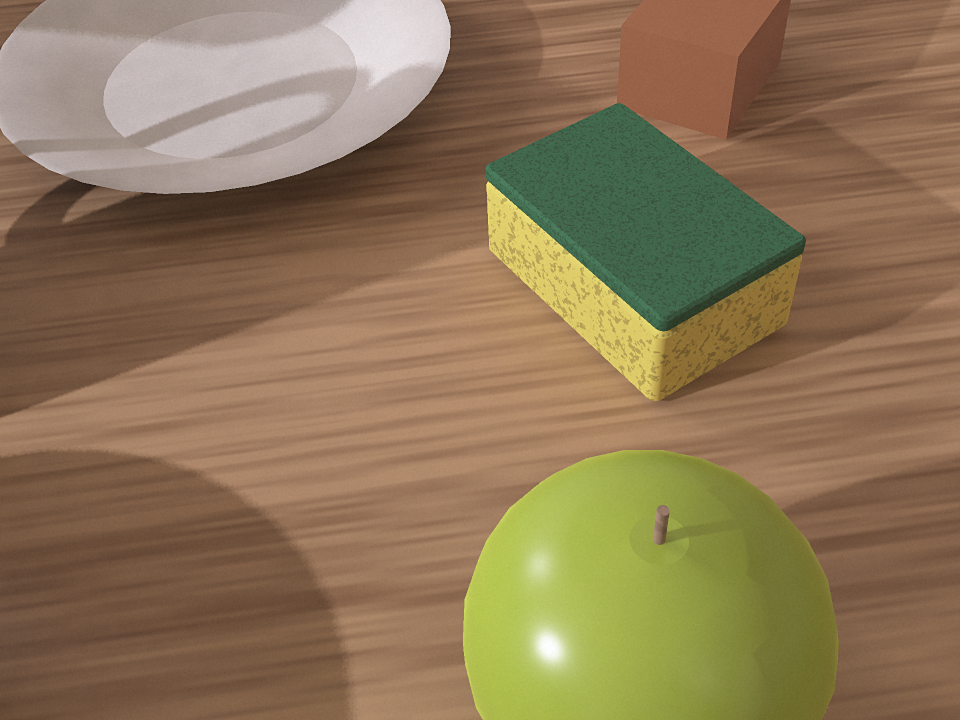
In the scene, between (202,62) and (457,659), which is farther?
(202,62)

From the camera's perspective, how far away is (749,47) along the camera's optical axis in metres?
0.417

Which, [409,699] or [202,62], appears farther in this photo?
[202,62]

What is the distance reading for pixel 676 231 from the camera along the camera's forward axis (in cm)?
34.5

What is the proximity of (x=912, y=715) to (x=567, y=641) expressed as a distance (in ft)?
0.364

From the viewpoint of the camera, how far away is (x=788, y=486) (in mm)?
327

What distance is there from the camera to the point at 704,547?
0.228 meters

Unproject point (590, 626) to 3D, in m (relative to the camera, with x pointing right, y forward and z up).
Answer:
(0.021, 0.222, -0.051)

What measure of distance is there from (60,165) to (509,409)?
0.189m

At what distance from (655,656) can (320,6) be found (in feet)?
1.193

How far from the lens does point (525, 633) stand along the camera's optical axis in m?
0.228

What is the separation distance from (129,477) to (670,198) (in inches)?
7.25

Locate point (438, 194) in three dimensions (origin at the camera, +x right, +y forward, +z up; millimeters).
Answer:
(-15, 420, 61)

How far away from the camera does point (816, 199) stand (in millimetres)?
410

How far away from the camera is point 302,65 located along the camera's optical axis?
0.472 m

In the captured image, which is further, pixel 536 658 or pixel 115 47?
pixel 115 47

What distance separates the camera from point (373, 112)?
0.433 m
